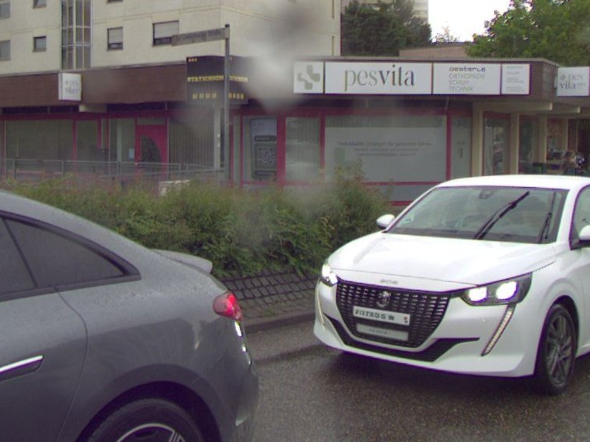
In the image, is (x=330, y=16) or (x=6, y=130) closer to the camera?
(x=6, y=130)

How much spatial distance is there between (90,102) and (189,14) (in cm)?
1838

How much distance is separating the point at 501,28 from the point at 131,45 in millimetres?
21602

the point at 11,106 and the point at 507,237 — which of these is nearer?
the point at 507,237

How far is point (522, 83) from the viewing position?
22.4m

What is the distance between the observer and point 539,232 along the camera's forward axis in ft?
20.4

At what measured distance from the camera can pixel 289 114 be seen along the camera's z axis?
2202 cm

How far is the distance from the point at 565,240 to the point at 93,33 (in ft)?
136

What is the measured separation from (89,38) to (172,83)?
26450mm

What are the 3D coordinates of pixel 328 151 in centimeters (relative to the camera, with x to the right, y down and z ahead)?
(86, -188, 2221)

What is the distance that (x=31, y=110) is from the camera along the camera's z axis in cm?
2617

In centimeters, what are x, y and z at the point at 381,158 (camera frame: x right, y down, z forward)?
(236, -176, 2278)

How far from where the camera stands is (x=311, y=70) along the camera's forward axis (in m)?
20.5

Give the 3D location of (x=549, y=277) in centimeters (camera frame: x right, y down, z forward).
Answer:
(162, 34, 555)

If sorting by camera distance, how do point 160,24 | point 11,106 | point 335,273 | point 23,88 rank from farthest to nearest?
point 160,24
point 11,106
point 23,88
point 335,273

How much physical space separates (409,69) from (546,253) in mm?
16152

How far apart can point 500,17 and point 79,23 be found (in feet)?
83.8

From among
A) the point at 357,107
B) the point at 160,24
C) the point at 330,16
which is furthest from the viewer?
the point at 330,16

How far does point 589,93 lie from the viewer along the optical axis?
2922 centimetres

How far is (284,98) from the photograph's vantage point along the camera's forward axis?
71.0ft

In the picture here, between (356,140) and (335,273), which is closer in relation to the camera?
(335,273)

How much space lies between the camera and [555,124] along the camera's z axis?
3660 cm

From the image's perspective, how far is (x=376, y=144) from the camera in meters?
22.7
